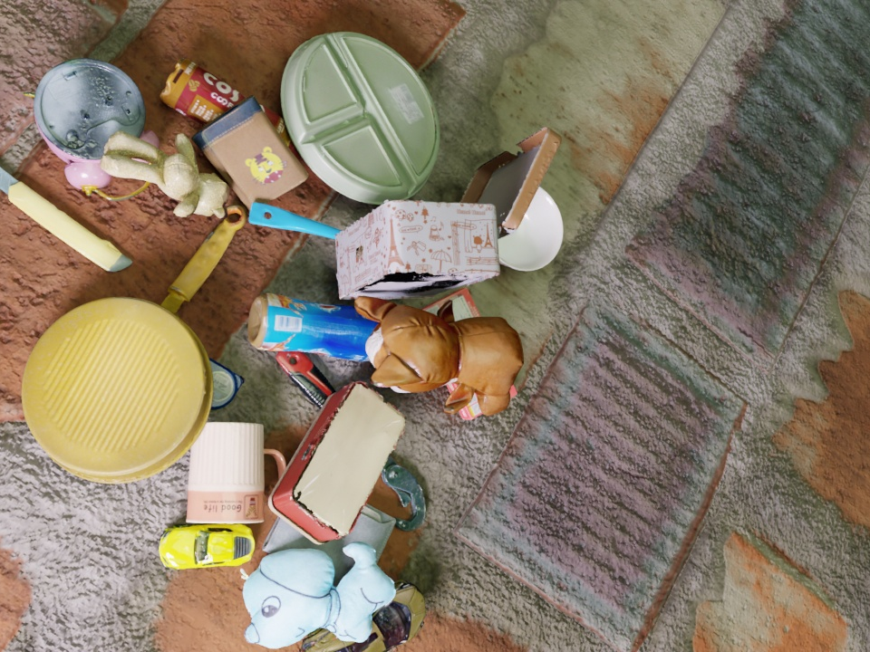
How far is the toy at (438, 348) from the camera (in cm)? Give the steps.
Endpoints: (357, 312), (520, 338)
True size ≈ 18.9 cm
Apparent size = √((520 - 357)² + (338 - 312)²) = 165 px
Focal length ≈ 830 px
Distance = focal length × true size / apparent size = 830 × 18.9 / 165 = 95.1 cm
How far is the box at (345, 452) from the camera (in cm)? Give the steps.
Endpoints: (378, 394), (300, 532)
True size ≈ 17.6 cm
Apparent size = √((378 - 300)² + (532 - 394)²) = 159 px
Distance = focal length × true size / apparent size = 830 × 17.6 / 159 = 91.9 cm
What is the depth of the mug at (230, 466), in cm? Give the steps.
Endpoints: (236, 422), (236, 523)
True size ≈ 11.2 cm
Apparent size = 523 - 422 = 101 px
Distance = focal length × true size / apparent size = 830 × 11.2 / 101 = 92.0 cm
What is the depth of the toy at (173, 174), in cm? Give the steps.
Endpoints: (108, 139), (225, 211)
True size ≈ 15.2 cm
Apparent size = √((225 - 108)² + (211 - 139)²) = 137 px
Distance = focal length × true size / apparent size = 830 × 15.2 / 137 = 92.1 cm
